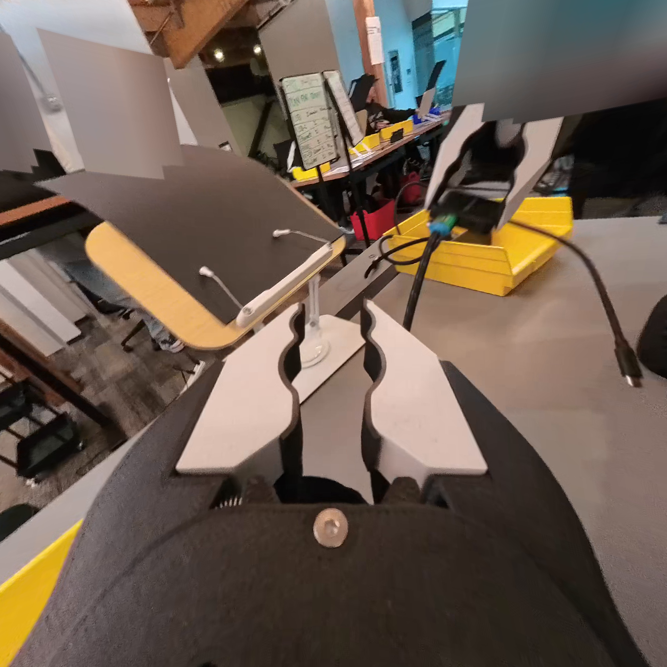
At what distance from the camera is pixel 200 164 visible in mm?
490

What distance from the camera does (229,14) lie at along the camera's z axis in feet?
14.974

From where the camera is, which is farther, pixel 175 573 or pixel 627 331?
pixel 627 331

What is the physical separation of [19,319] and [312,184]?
10.383ft

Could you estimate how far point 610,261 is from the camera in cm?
50.0

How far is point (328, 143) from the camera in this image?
1.325 m

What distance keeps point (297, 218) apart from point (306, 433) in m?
0.362

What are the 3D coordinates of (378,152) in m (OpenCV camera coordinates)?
(0.407, -1.627, 2.513)

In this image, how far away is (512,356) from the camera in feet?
1.326

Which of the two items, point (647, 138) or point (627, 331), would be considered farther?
point (627, 331)

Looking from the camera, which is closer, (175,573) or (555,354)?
(175,573)

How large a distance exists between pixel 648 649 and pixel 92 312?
15.245 ft

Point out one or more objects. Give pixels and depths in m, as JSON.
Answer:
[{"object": "switch box", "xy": [476, 213], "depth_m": 0.258}]

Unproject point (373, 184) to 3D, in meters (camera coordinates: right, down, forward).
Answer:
(0.523, -1.944, 3.646)

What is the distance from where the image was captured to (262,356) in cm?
9.6

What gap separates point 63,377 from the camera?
6.718 ft

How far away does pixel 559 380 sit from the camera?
0.355m

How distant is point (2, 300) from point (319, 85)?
11.504ft
